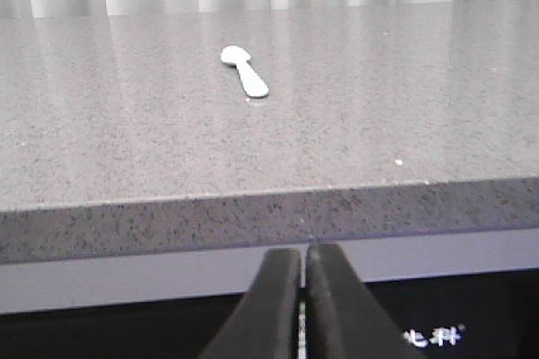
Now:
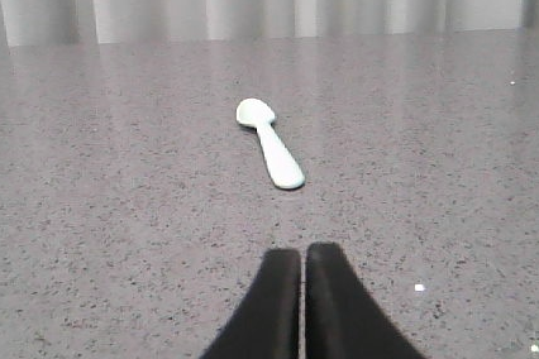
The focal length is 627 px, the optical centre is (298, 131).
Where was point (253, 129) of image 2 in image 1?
[234, 66]
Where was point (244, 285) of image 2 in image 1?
[226, 141]
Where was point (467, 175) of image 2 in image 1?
[383, 88]
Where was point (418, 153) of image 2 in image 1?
[352, 78]
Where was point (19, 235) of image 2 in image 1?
[74, 122]
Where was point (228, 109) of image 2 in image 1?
[215, 55]
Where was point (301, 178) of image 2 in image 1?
[267, 91]
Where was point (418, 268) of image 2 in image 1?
[337, 132]
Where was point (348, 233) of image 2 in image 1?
[295, 117]
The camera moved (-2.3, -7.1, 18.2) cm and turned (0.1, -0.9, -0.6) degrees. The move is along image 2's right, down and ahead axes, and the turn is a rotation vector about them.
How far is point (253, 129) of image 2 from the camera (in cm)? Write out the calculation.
In image 1: (234, 66)
Lens distortion: small
Without the rotation = (234, 66) rotated by (-0.1, 0.9, 0.6) degrees = (245, 67)
Parallax in y = 67 - 129 = -62 px
Pixels from centre = 67 - 131 = -64 px
Depth = (focal length · move down - pixels from centre · move ahead) / parallax = (627 · (-7.1) - (-64) · 18.2) / (-62) = (-4451.7 - (-1164.8)) / (-62) = -3286.9 / (-62) = 53.0 cm
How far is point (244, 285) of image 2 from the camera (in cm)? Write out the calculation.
In image 1: (226, 141)
Lens distortion: small
Without the rotation = (226, 141) rotated by (-0.1, 0.9, 0.6) degrees = (236, 141)
Parallax in y = 141 - 285 = -144 px
Pixels from centre = 141 - 131 = 10 px
Depth = (focal length · move down - pixels from centre · move ahead) / parallax = (627 · (-7.1) - 10 · 18.2) / (-144) = (-4451.7 - 182) / (-144) = -4633.7 / (-144) = 32.2 cm
